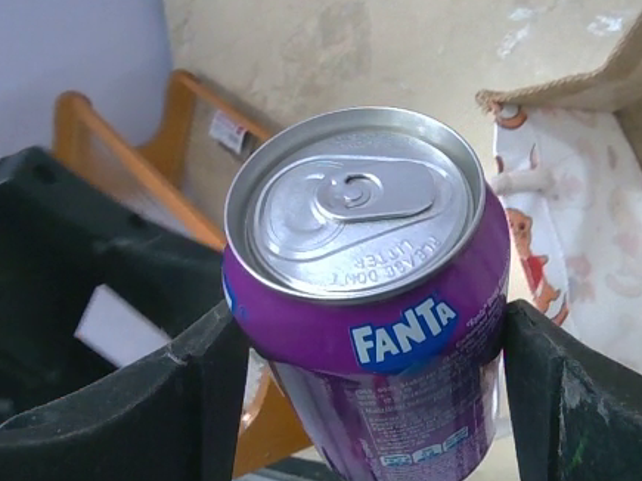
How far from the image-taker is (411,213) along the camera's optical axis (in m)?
0.111

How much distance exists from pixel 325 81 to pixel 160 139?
1.018ft

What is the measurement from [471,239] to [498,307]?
0.067 ft

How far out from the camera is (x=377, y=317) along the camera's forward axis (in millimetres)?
106

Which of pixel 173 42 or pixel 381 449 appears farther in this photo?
pixel 173 42

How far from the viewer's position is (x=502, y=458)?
484 mm

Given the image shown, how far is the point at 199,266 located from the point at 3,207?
0.203ft

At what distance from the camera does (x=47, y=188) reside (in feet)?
0.629

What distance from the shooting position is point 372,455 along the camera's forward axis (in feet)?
0.446

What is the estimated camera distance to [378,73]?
21.87 inches

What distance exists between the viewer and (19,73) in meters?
0.787

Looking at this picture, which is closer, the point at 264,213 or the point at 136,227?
the point at 264,213

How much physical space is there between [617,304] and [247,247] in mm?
274

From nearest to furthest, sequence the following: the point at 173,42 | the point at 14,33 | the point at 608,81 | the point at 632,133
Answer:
the point at 608,81
the point at 632,133
the point at 14,33
the point at 173,42

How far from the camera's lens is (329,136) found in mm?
132

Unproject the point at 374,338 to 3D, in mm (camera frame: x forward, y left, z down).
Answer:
(107, -10, 18)

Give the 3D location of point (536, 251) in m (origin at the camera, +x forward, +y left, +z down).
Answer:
(0.289, -0.111, 0.006)

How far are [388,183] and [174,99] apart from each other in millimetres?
744

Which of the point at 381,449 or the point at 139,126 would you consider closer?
the point at 381,449

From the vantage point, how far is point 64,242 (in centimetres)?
19.8

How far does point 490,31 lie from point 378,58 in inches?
4.99

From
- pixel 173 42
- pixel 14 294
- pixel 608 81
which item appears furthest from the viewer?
pixel 173 42

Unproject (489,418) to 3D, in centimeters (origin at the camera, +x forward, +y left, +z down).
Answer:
(14.6, -4.4, 4.6)
